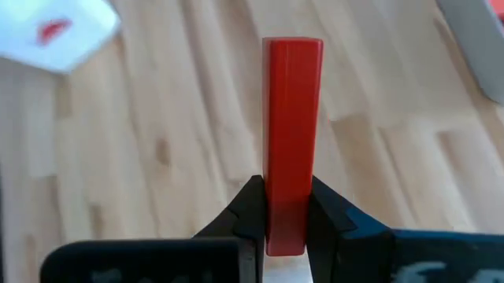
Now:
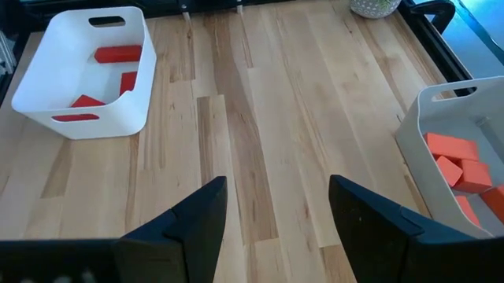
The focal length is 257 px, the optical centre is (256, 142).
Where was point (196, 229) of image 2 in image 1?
on the gripper
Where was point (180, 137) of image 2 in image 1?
[164, 32]
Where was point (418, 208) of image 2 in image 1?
[451, 57]
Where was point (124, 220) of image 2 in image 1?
[132, 127]
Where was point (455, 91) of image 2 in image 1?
out of view
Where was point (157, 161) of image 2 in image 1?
[147, 64]
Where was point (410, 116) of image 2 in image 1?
out of view
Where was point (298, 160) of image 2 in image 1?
[299, 29]
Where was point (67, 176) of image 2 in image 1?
[69, 97]
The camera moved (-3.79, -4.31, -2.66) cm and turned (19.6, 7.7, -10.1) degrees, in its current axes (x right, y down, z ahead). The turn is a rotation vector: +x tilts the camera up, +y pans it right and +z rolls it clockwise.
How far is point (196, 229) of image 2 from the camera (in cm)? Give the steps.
Same point in image 1: it moves with the camera, so can't triangulate
Depth by eye ≈ 6.8 cm
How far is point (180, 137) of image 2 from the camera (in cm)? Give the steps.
Same point in image 1: (164, 32)
Lens distortion: small
Corrected for the turn = (164, 32) rotated by (-19.6, -7.7, 10.1) degrees = (146, 106)
Disparity in x = 146 − 180 = -34 px
Pixels from centre = 146 − 256 = -110 px
Depth = (focal length × move right − pixels from centre × move ahead) ÷ disparity = (257 × (-3.79) − (-110) × (-2.66)) ÷ (-34) = (-974.03 − 292.6) ÷ (-34) = -1266.63 ÷ (-34) = 37.3 cm
